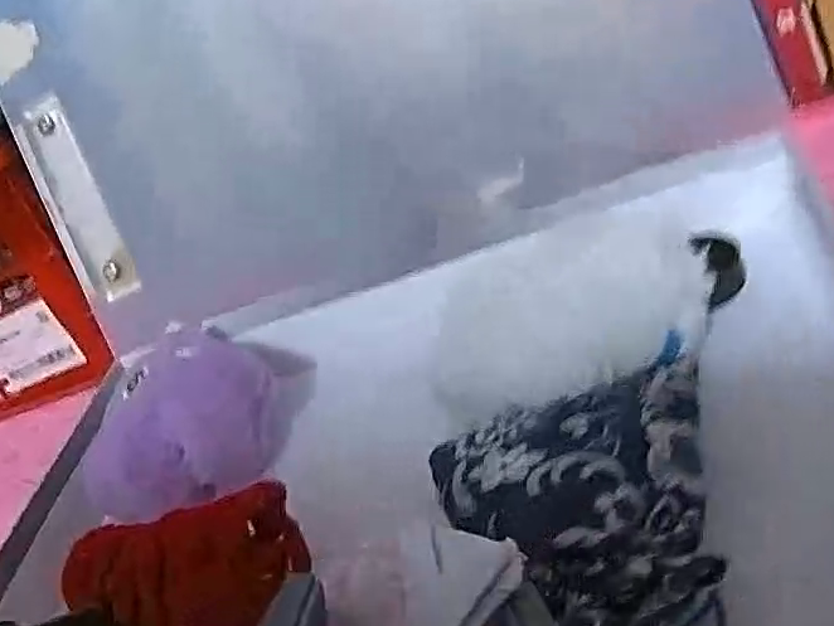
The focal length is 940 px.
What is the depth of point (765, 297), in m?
0.283
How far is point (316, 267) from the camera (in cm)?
41.2
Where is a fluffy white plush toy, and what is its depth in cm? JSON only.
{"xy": [582, 304], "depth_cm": 28.1}
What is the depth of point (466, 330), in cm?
30.9
